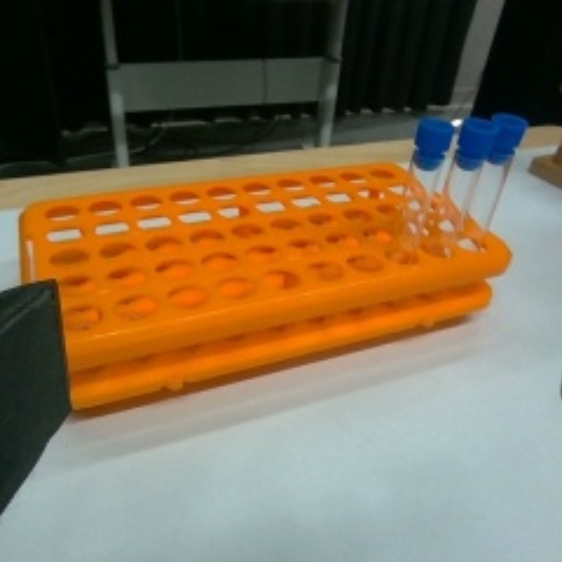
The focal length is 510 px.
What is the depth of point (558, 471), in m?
0.219
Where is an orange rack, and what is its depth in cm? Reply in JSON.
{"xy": [228, 275], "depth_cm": 23.8}
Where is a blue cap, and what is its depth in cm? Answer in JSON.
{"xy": [513, 125], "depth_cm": 23.8}
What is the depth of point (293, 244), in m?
0.268
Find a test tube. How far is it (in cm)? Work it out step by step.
Location: (478, 214)
Opposite edges: (468, 235), (512, 114)
Apparent size = sqrt((512 - 468)^2 + (235 - 114)^2) = 129 px
Physical size ≈ 6.1 cm
Distance from the camera = focal length * physical size / apparent size = 510 * 6.1 / 129 = 24.1 cm
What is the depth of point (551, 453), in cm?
22.7
